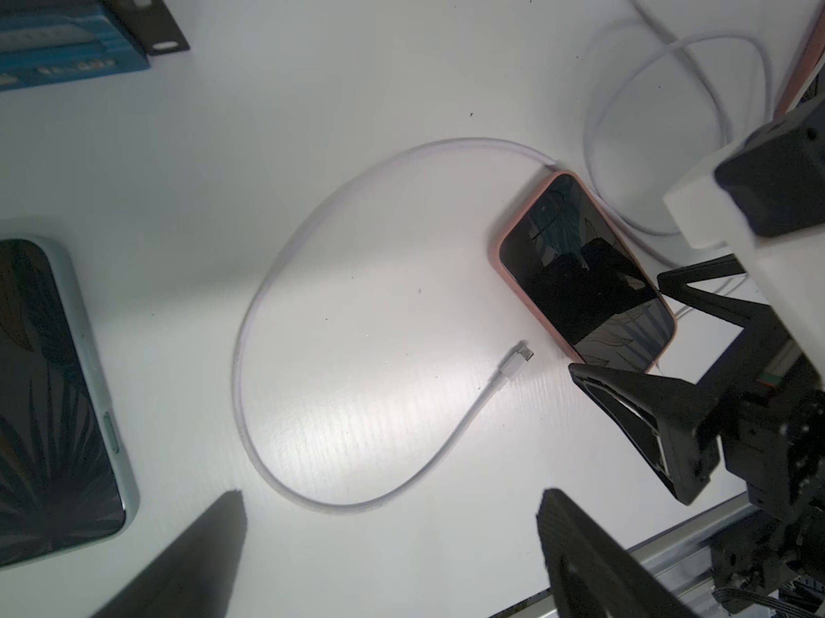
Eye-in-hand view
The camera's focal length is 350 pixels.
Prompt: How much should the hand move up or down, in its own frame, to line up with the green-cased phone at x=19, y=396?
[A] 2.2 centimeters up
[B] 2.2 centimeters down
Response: [B]

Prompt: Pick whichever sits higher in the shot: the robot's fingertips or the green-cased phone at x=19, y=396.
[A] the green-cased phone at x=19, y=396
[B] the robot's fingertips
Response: [A]

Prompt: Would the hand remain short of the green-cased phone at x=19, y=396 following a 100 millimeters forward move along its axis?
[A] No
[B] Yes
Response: [A]

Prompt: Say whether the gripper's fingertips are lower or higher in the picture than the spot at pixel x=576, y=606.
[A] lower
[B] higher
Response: [B]

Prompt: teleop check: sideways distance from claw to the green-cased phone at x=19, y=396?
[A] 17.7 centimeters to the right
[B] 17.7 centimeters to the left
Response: [B]

